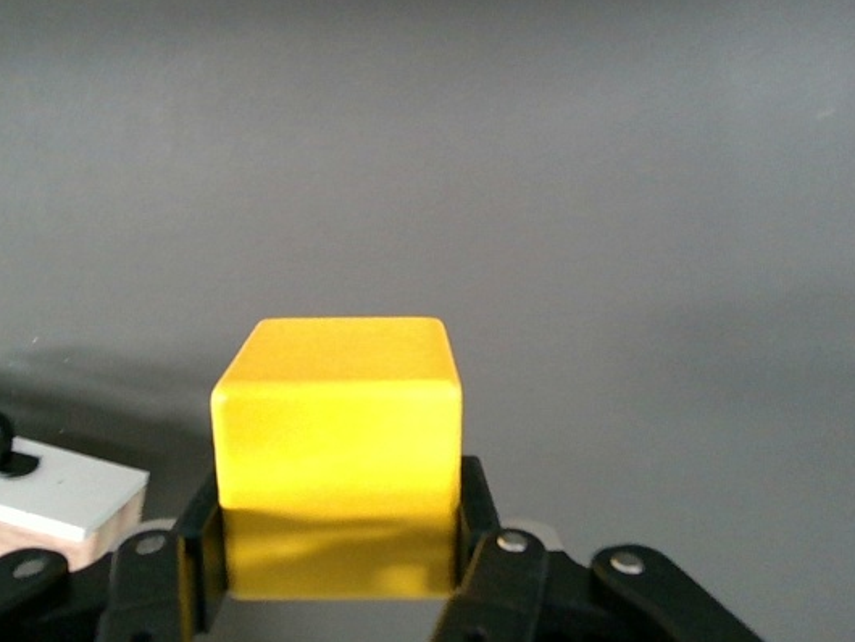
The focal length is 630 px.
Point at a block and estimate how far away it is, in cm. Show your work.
Position in the image: (334, 452)
Edges: (215, 458), (460, 458)
Span in pixels = 460 - 215 = 245 px
Real span ≈ 5.0 cm
Depth = focal length × real span / span in pixels = 630 × 5.0 / 245 = 12.9 cm
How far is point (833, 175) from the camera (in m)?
0.462
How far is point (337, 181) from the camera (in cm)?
50.2
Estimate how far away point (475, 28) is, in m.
0.472
